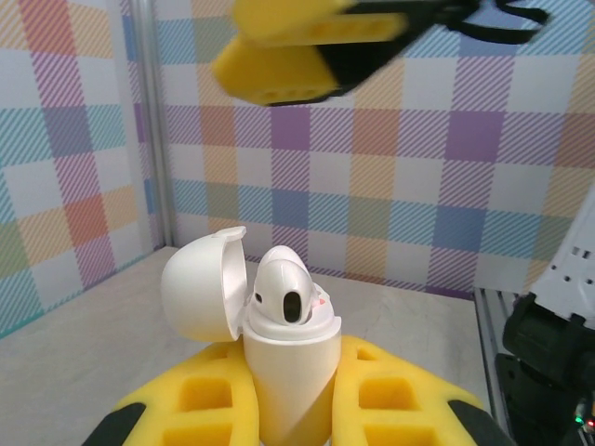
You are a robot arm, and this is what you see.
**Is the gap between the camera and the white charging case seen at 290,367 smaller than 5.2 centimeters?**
no

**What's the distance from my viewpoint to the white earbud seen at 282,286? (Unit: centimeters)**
around 6.8 centimeters

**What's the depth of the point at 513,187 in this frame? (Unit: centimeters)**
around 65.2 centimeters

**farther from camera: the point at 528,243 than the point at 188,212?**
no

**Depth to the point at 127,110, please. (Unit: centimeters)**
around 80.5 centimeters

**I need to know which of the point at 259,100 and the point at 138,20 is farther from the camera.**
the point at 138,20

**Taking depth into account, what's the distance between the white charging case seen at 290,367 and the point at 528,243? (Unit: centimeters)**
around 74.8 centimeters

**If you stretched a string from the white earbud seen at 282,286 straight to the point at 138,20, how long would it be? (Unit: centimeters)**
around 89.8 centimeters

